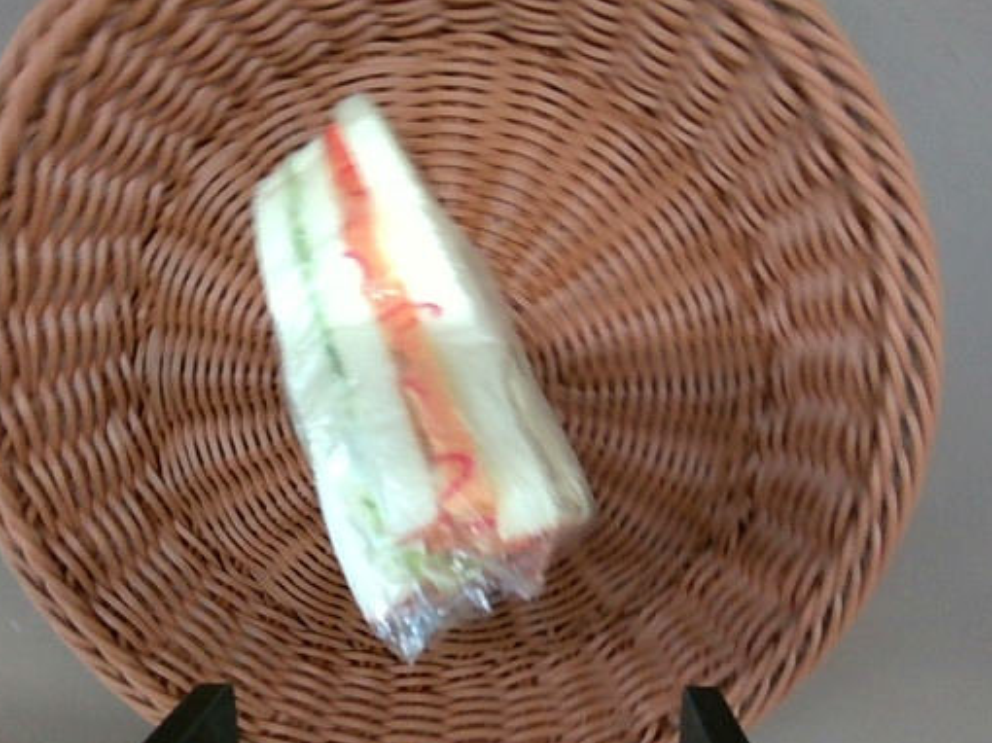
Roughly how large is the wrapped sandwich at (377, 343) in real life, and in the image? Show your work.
Physical size: about 13.9 cm
Opposite edges: (289, 156), (499, 599)
Size in the image = sqrt((499 - 289)^2 + (599 - 156)^2) = 490 px
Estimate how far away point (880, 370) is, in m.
0.219
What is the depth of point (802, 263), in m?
0.232
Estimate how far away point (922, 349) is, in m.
0.212
